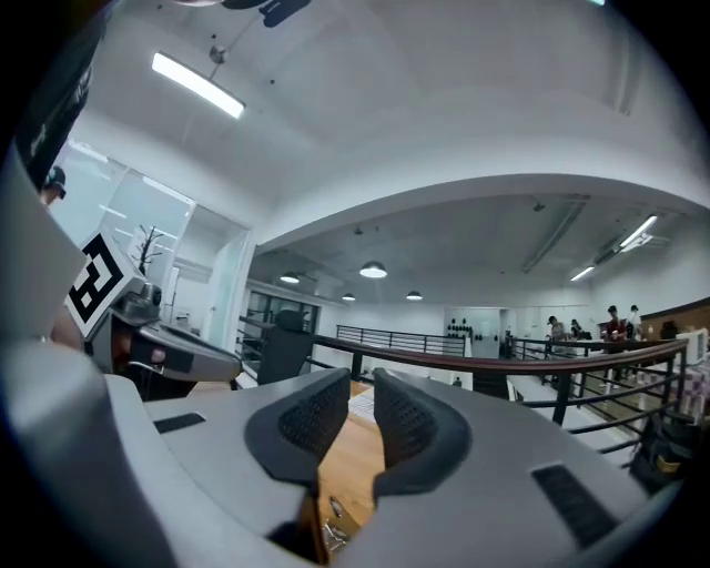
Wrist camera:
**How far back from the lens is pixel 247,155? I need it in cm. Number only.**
252.0

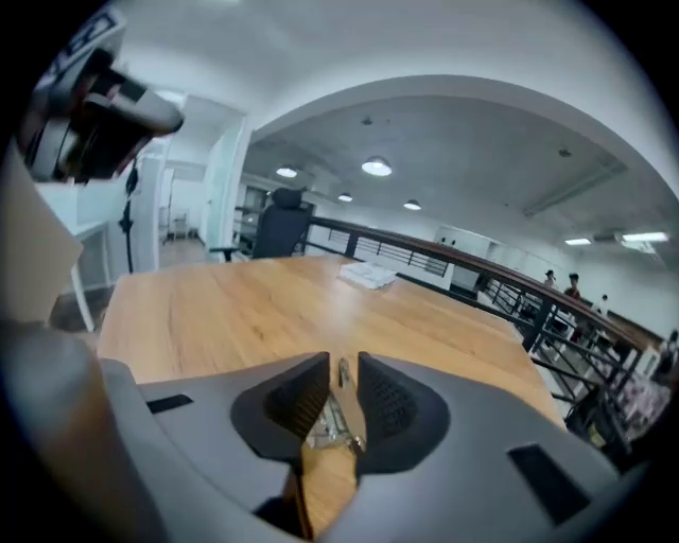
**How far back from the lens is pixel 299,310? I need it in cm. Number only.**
36.9

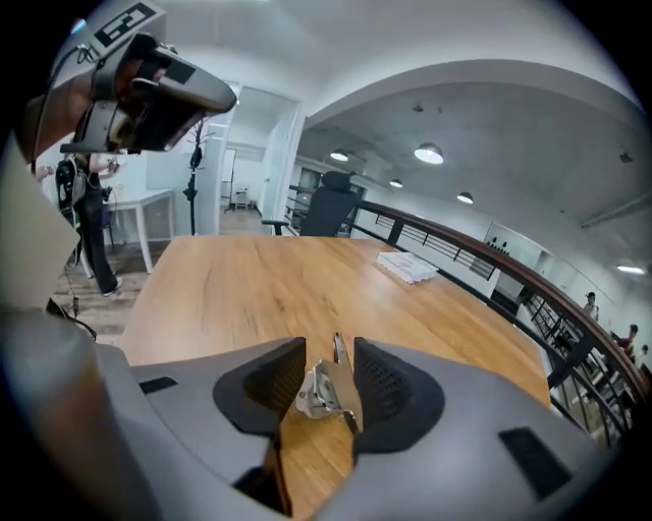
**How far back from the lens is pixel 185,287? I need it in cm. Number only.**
24.7

